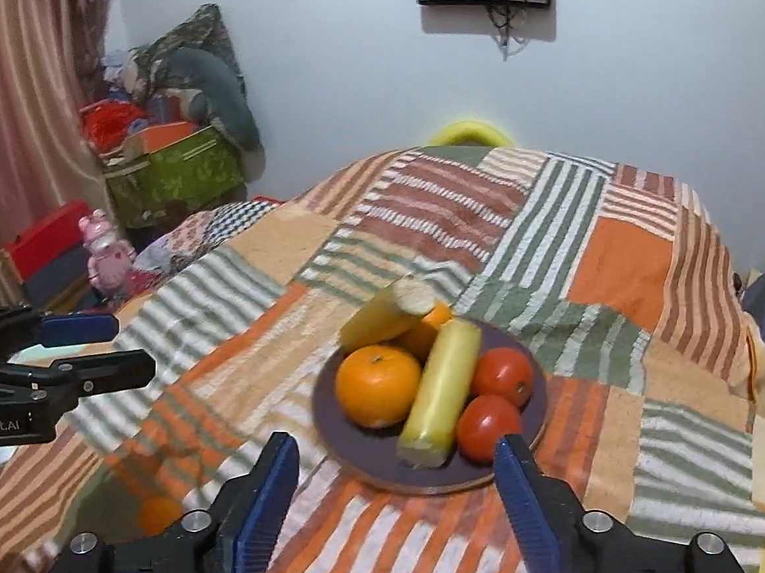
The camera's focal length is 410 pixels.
Input: If this image were projected onto a see-through screen, is the pink toy on the right or left for viewers on the projector's side?
Output: left
Input: Suppose the corn cob at column 378, row 313 and the pink toy switched positions. On which side of the corn cob at column 378, row 313 would the pink toy then be, right or left?
Output: right
Input: With y measured upward from the image's bottom edge, which of the yellow cob at column 442, row 391 or the pink toy comes first when sorting by y ascending?
Output: the yellow cob
